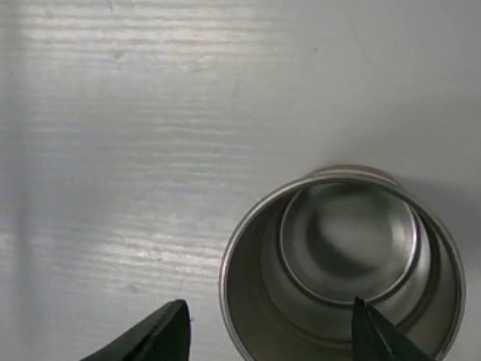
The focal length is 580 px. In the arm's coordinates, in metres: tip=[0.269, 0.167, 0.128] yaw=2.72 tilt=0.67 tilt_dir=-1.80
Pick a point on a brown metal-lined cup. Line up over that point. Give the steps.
Brown metal-lined cup: at (343, 257)
Where the gripper would land: (317, 231)
Error right in the picture ≈ 0.011 m
Error up in the picture ≈ -0.013 m
Picture right, in the arm's axes = (cos(yaw), sin(yaw)) = (cos(2.72), sin(2.72)) = (-0.912, 0.409)
Picture up, in the arm's axes = (-sin(yaw), cos(yaw)) = (-0.409, -0.912)
Move = error right × picture right + error up × picture up = 0.011 × (-0.912, 0.409) + (-0.013) × (-0.409, -0.912) = (-0.005, 0.016) m
Goal = tip + move = (0.269, 0.167) + (-0.005, 0.016) = (0.264, 0.183) m
Length of the move = √((-0.005)² + 0.016²) = 0.017 m
Lined up to begin with (within 0.02 m)? 0.017 < 0.02, so yes
